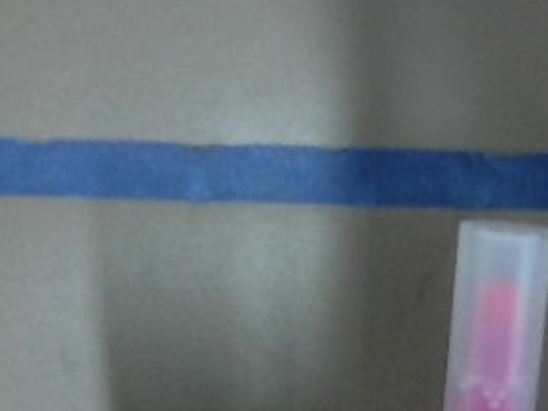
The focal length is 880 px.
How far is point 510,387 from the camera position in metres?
0.145

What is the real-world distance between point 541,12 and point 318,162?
0.149ft

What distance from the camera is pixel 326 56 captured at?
15.1cm

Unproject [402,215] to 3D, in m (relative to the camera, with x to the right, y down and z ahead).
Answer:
(0.022, 0.002, 0.152)

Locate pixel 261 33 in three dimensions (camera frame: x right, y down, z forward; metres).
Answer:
(-0.002, -0.029, 0.152)

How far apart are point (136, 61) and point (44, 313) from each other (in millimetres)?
47

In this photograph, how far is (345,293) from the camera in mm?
155

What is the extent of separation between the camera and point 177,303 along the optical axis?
0.159 meters

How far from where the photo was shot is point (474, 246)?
0.481 ft

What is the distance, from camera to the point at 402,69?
0.149 m

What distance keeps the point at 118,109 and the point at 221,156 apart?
0.019 meters

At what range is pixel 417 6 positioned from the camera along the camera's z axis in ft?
0.484

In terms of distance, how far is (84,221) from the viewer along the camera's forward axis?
0.160 meters

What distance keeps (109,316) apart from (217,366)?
0.021m

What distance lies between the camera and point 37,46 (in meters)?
0.157

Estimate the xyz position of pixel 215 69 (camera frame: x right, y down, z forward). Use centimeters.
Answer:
(-1.0, -2.3, 15.3)

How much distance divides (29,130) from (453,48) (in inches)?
2.91

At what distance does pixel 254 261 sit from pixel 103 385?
0.035 meters
